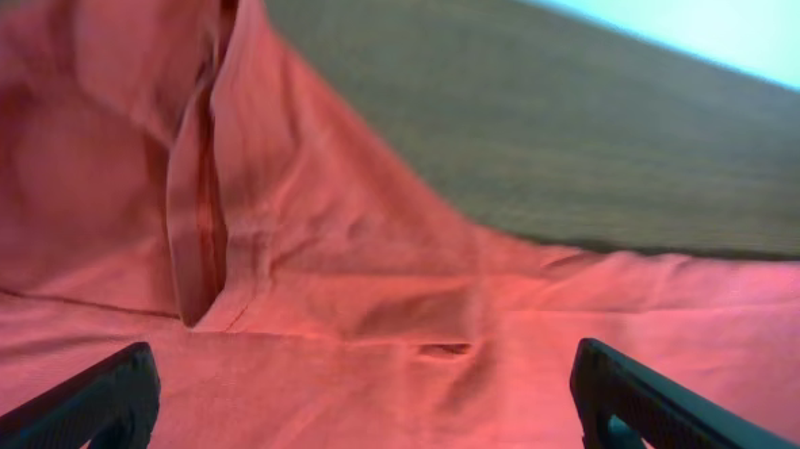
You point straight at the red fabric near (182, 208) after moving 6.1 centimetres left and 0.8 centimetres up.
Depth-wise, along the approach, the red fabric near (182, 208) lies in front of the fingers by 6.1 centimetres.
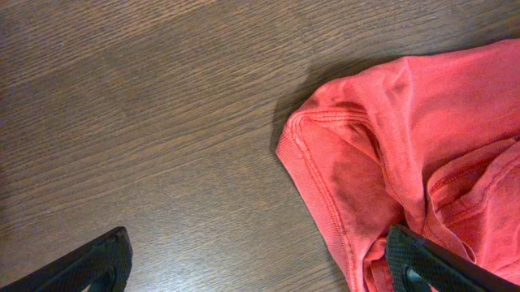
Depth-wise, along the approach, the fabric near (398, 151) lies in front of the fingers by 9.8 centimetres.
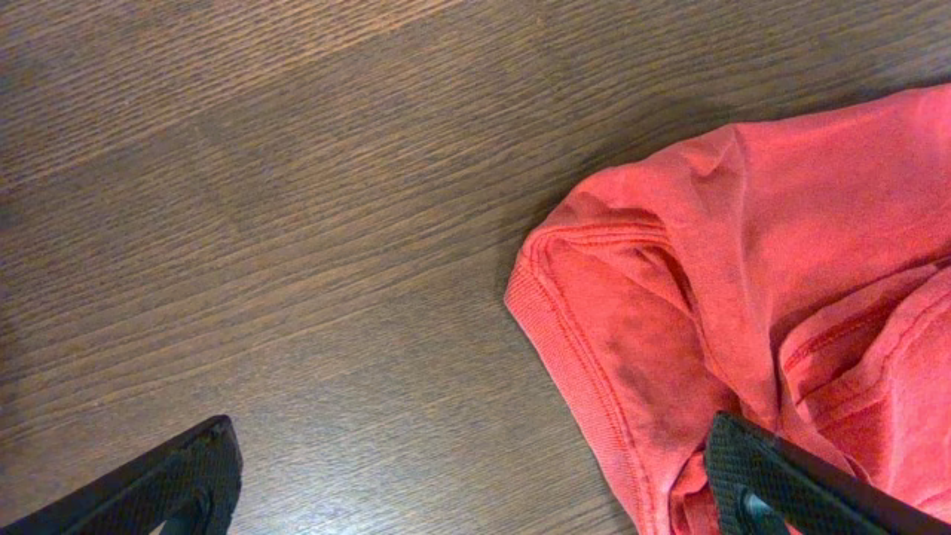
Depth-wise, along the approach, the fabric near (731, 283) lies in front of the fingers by 9.9 centimetres.
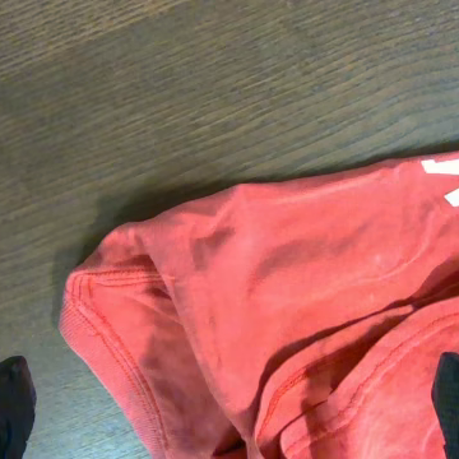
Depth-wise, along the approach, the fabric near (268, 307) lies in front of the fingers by 9.6 centimetres.
